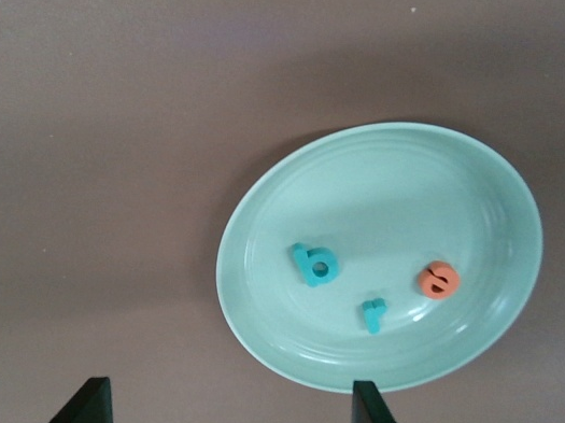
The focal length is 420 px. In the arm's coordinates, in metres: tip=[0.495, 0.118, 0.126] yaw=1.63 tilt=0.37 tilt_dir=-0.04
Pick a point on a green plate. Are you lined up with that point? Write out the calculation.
Green plate: pixel (400, 183)
Where the gripper would land: (251, 245)
Offset right in the image ≈ 0.091 m
Offset up in the image ≈ 0.042 m
Image right, in the arm's axes = (cos(yaw), sin(yaw)) = (cos(1.63), sin(1.63)) = (-0.059, 0.998)
Image up, in the arm's axes = (-sin(yaw), cos(yaw)) = (-0.998, -0.059)
Move = offset right × image right + offset up × image up = 0.091 × (-0.059, 0.998) + 0.042 × (-0.998, -0.059) = (-0.047, 0.088) m
New position = tip + move = (0.495, 0.118) + (-0.047, 0.088) = (0.448, 0.206) m
Distance to move = √((-0.047)² + 0.088²) = 0.100 m
Lined up (within 0.02 m)? 0.100 ≥ 0.02, so no
